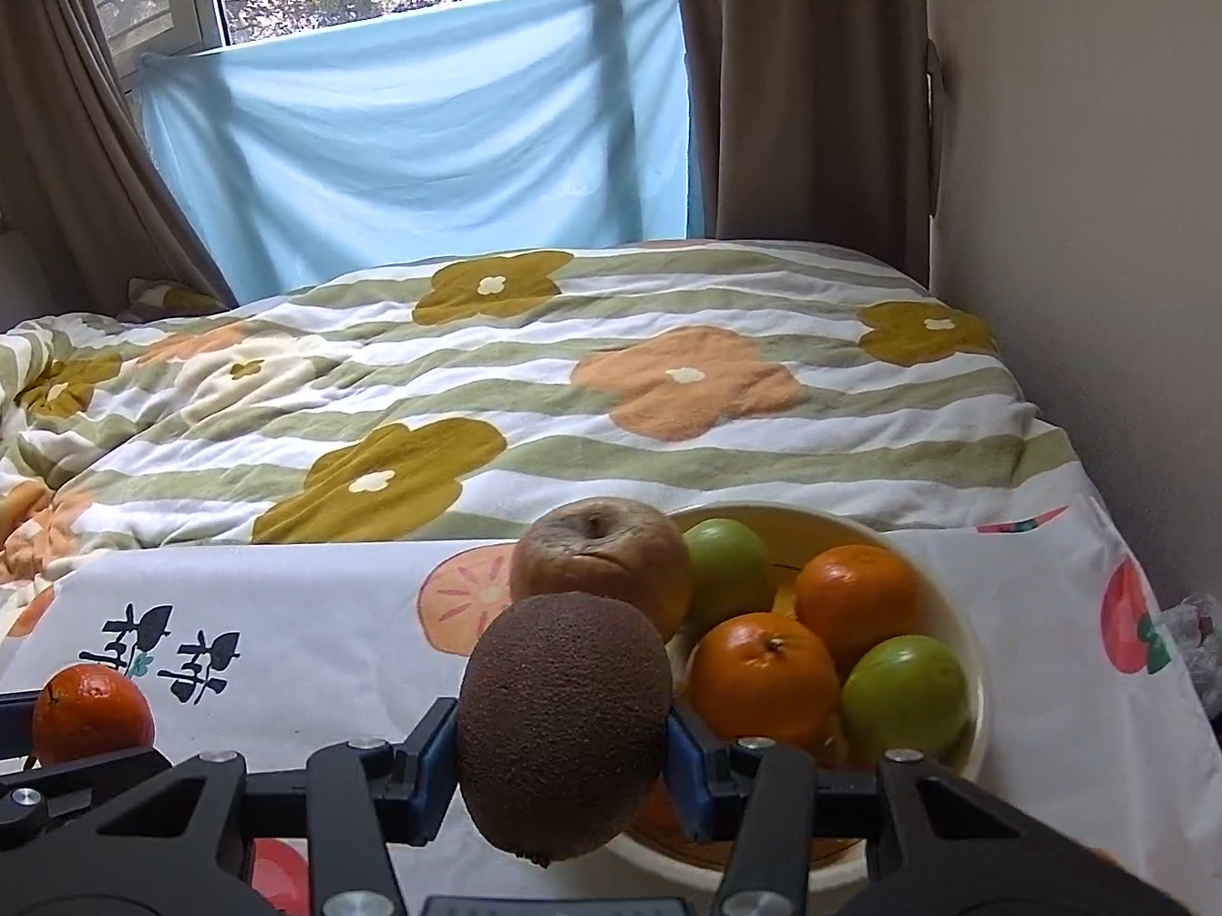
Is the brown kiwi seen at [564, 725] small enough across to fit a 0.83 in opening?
no
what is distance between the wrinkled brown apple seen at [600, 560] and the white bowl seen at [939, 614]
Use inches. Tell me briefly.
6.4 in or so.
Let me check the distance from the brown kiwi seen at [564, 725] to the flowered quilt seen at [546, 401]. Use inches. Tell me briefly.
The distance is about 28.8 in.
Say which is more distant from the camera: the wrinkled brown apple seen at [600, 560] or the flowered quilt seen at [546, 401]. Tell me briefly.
Farther: the flowered quilt
